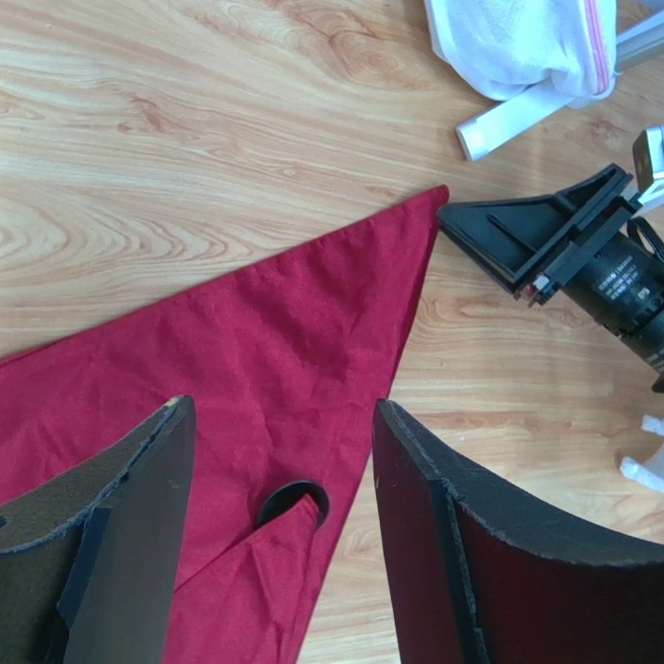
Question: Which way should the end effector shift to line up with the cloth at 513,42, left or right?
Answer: Right.

